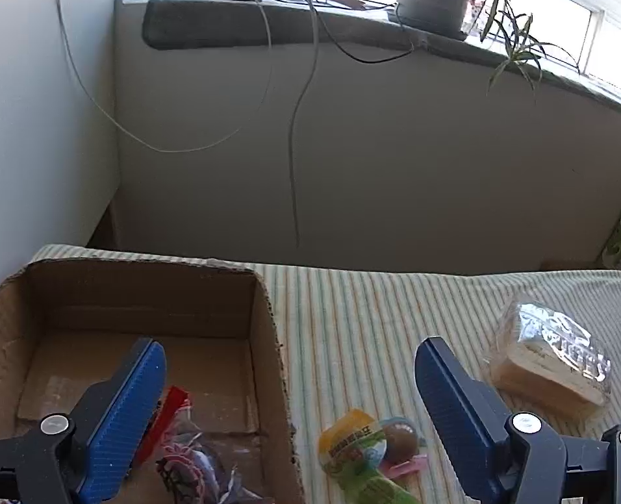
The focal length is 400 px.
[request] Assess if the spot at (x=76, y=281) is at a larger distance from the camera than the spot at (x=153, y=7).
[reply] no
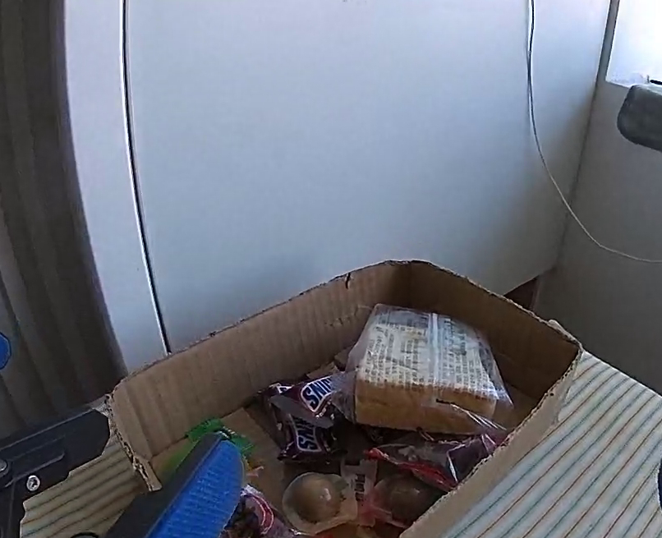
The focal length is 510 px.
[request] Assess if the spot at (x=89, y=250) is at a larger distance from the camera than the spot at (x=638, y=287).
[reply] no
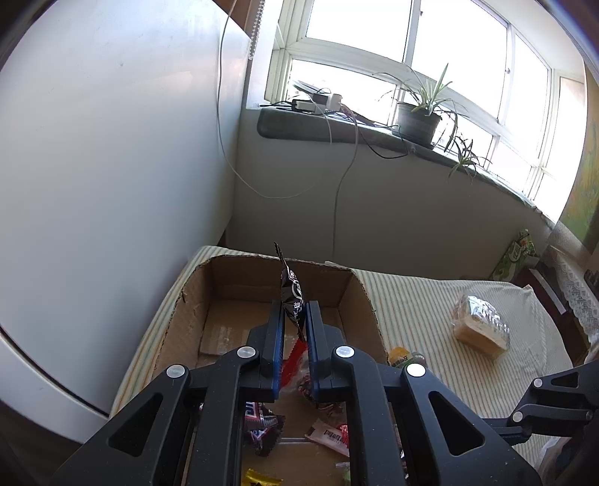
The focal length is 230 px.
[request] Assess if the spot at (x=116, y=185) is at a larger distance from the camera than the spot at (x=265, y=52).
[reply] no
